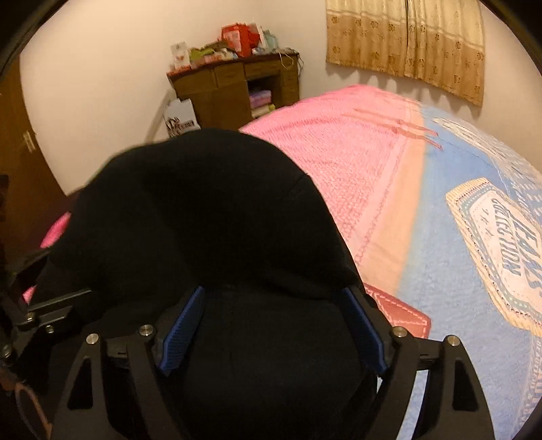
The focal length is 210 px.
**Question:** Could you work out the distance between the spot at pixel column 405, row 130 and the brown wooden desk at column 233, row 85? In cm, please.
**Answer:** In the real scene, the spot at pixel column 405, row 130 and the brown wooden desk at column 233, row 85 are separated by 126.4cm, point to point.

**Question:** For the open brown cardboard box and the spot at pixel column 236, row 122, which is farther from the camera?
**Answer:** The camera can't see the open brown cardboard box from here.

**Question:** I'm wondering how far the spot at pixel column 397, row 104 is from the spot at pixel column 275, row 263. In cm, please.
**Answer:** Measured point to point, the spot at pixel column 275, row 263 and the spot at pixel column 397, row 104 are 83.7cm apart.

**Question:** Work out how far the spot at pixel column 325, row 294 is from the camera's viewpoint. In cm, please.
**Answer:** The camera's distance to the spot at pixel column 325, row 294 comes out to 11.7cm.

